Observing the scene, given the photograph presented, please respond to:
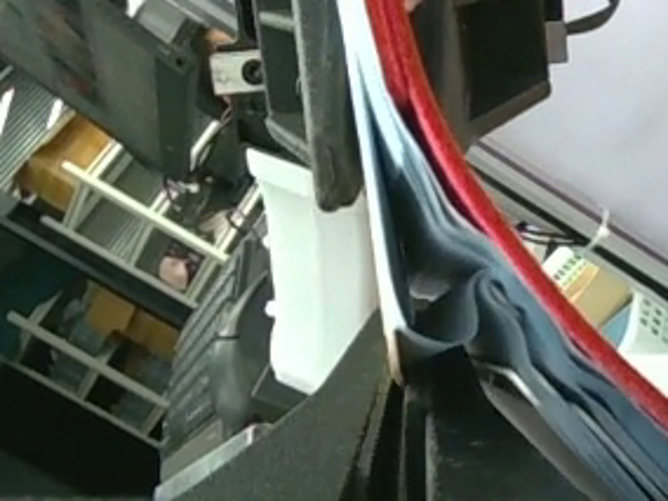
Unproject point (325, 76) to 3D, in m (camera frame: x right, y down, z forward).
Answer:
(-0.001, -0.027, 0.156)

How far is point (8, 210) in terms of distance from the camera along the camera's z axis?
182.72 inches

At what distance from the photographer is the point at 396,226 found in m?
0.13

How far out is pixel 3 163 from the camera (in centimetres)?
469.6

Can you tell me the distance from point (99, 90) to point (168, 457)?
324mm

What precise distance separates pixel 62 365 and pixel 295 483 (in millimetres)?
4799

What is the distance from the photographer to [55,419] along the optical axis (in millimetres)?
4668

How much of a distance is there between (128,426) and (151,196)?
1.03 m

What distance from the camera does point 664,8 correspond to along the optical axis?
639 millimetres

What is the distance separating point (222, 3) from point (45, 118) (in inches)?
170.42

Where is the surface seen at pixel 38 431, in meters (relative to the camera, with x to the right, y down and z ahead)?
(-1.254, 0.776, 4.591)

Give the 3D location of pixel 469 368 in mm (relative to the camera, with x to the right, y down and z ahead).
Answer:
(16, 13, 116)

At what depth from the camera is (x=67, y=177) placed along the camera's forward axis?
178.03 inches

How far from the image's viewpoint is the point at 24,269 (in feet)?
15.72

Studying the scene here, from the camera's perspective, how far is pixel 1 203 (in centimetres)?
464.3

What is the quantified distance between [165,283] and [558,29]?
4487mm

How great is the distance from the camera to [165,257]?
180.85 inches
